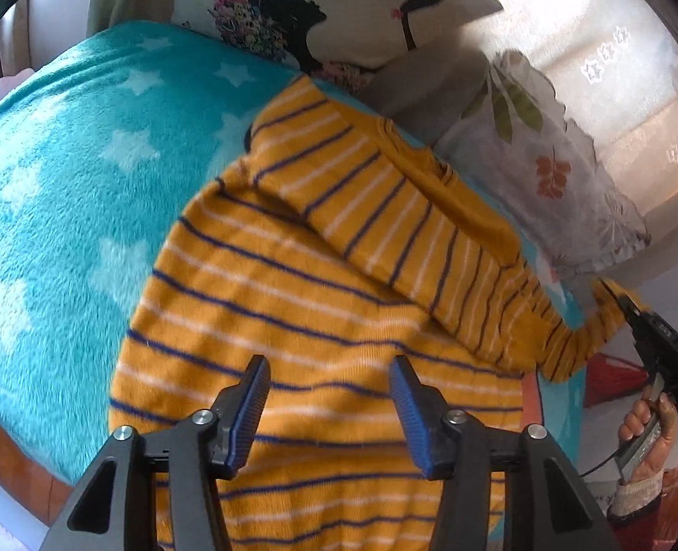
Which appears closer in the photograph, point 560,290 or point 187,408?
point 187,408

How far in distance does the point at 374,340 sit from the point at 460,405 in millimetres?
114

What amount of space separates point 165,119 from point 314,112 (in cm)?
14.6

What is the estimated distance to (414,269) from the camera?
236mm

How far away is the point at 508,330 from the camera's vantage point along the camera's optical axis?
0.29m

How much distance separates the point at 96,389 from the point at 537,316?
0.46 metres

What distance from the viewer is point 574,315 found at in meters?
0.49

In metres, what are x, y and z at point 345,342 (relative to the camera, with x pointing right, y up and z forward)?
(0.005, -0.047, 0.196)

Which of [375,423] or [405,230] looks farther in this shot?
[405,230]

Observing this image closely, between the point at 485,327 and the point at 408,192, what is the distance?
6.35 inches

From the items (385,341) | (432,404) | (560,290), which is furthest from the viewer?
(560,290)

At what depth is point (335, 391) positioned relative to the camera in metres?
0.16

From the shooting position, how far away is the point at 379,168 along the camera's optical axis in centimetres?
26.9

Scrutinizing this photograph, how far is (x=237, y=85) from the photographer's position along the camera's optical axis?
256 millimetres

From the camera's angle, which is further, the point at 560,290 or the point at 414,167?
the point at 560,290

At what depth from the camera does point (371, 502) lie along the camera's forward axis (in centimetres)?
15.4

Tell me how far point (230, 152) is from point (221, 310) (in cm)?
14.3

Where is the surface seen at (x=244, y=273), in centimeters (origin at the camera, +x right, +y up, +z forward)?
(-6.3, 0.2, 18.2)

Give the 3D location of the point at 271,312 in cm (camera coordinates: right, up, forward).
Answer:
(-4.4, -2.4, 18.1)

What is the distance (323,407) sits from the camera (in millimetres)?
153

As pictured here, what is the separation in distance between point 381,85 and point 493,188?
24.2cm

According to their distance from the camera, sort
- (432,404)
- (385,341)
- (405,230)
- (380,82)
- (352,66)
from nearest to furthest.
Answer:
(432,404), (385,341), (405,230), (352,66), (380,82)

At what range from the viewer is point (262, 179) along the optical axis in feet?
0.62
